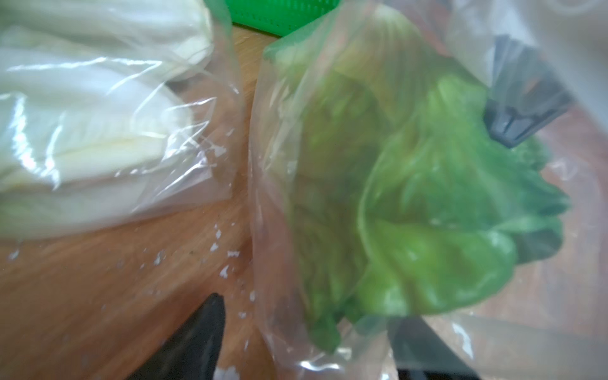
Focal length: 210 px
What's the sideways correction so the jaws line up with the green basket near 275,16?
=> left by 3.6 centimetres
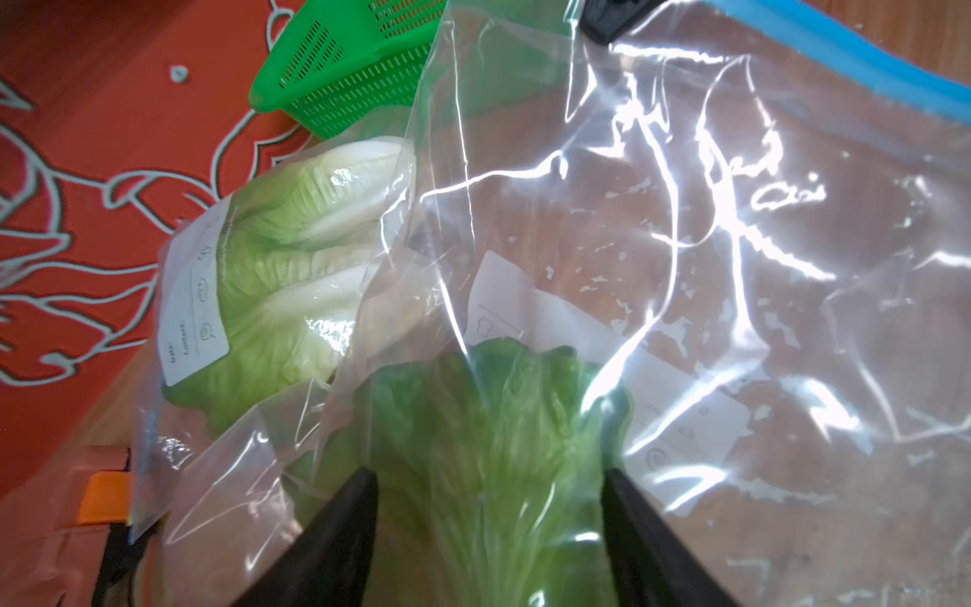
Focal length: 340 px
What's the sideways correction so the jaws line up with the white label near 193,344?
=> left by 17.8 centimetres
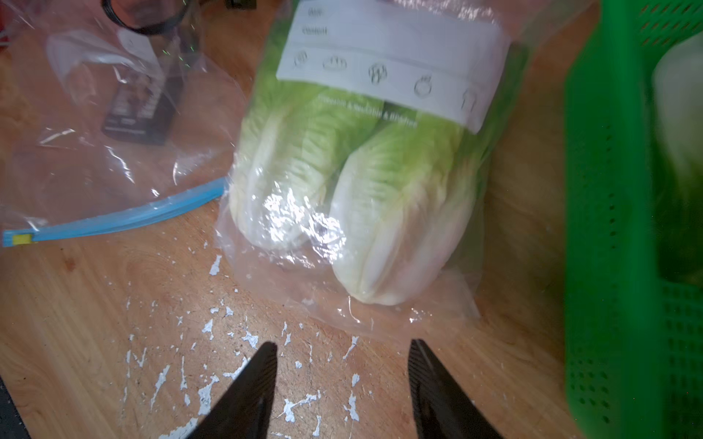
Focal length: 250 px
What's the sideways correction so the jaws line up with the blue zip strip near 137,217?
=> left by 19.2 centimetres
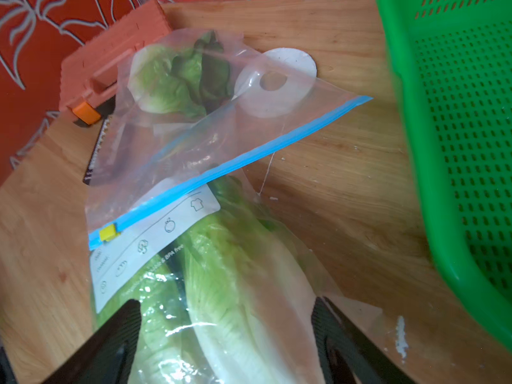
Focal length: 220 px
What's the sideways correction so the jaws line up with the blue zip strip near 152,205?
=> left by 6.9 centimetres
